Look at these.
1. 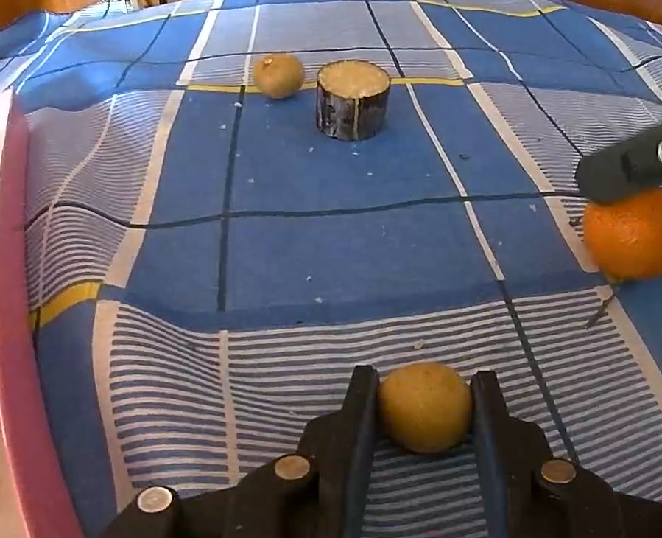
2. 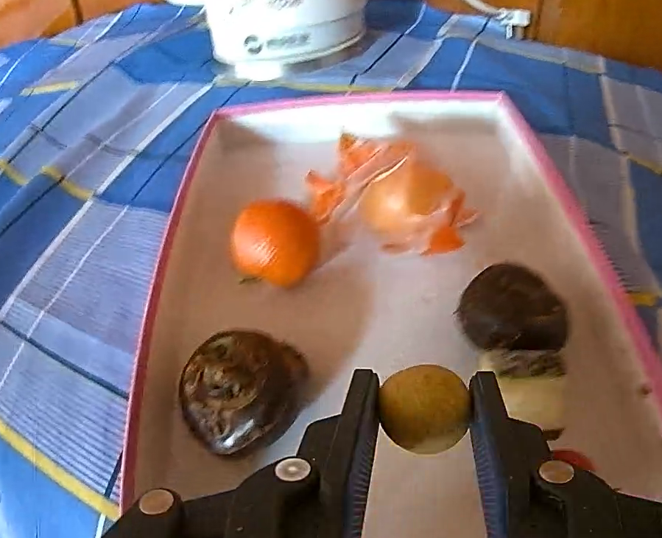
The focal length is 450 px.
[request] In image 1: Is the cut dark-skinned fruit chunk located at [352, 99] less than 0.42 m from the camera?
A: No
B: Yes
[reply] B
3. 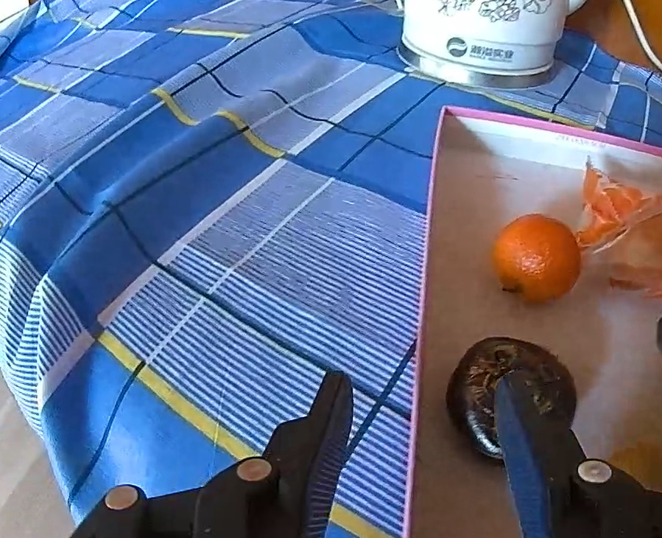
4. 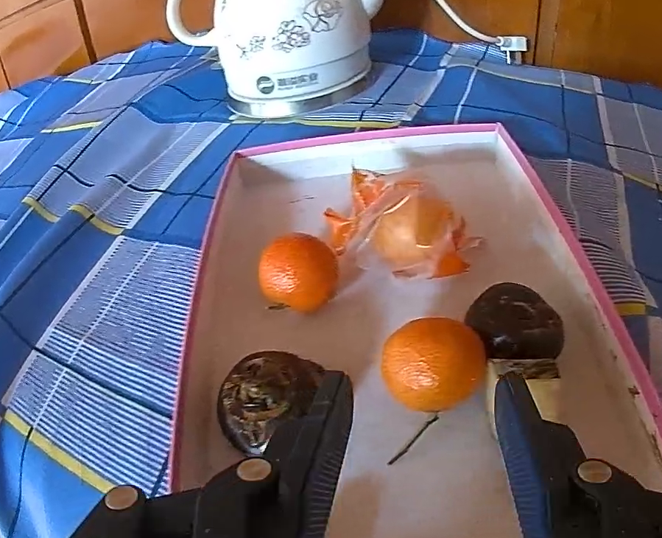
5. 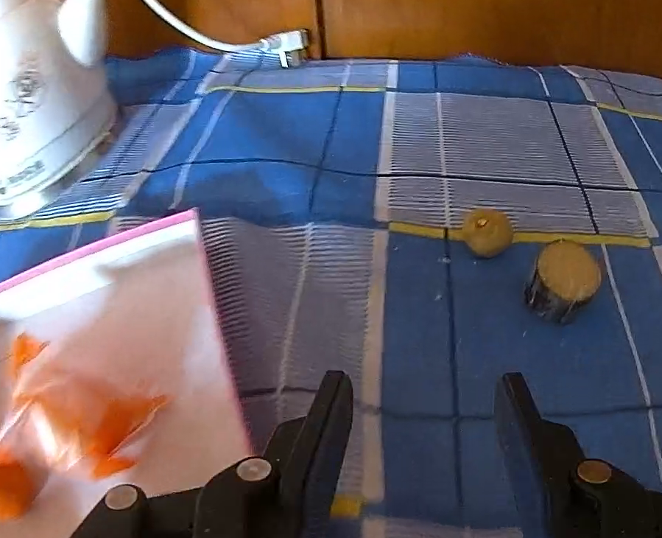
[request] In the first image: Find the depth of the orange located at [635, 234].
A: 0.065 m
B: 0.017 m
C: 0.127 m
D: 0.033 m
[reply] C
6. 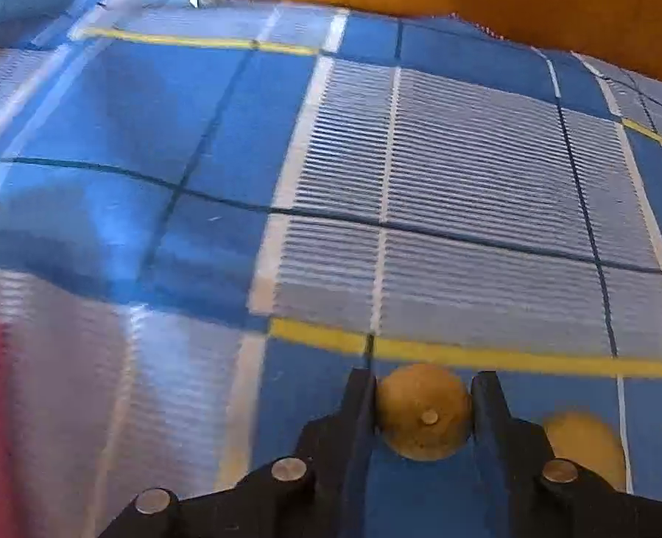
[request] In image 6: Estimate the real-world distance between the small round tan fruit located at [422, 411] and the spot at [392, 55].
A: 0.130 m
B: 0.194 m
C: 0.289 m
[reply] B
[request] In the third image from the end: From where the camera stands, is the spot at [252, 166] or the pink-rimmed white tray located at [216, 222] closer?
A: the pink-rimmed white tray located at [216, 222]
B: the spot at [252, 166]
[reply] A
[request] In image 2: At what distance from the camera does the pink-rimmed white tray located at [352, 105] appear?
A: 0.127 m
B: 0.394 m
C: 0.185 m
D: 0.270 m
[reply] D
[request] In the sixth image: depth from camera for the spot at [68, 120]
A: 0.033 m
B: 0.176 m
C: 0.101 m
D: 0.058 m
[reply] B
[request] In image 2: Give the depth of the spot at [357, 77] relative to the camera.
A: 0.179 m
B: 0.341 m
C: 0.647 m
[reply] B
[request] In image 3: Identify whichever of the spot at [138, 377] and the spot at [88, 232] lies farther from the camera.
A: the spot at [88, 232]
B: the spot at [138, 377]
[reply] A
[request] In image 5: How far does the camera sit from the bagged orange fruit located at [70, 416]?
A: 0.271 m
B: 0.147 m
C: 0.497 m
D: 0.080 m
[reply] B
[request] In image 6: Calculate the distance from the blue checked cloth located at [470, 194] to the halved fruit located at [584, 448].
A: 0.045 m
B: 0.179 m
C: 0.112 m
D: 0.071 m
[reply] C
